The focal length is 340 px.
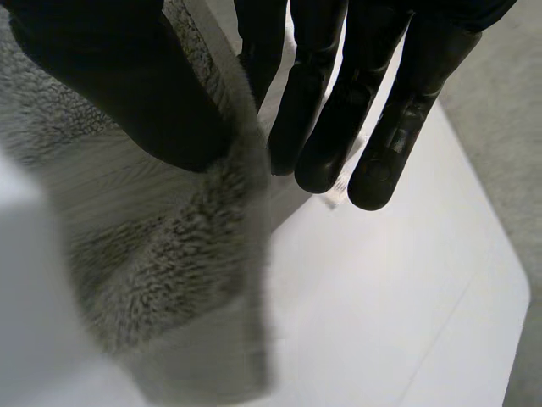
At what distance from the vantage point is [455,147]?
0.570 metres

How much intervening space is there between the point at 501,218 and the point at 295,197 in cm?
48.4

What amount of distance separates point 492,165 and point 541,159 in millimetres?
67

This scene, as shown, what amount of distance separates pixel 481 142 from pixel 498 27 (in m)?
0.182

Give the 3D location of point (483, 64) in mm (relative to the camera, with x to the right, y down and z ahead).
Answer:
(356, -226, 546)

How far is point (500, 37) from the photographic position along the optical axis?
522 mm

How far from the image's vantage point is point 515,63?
1.704 ft

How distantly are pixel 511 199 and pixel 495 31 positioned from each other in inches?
10.96

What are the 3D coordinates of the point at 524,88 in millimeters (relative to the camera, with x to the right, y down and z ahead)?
(404, -177, 520)

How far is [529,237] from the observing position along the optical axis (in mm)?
574

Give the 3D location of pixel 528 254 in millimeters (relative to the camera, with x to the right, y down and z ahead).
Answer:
(459, 95, 583)

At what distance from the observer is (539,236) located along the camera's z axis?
22.19 inches

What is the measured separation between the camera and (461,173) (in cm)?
55.3

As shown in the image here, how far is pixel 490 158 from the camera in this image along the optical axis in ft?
1.899

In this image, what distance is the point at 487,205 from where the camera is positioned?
0.580 metres

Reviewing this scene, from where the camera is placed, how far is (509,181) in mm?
570

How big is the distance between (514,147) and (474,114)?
0.084 meters
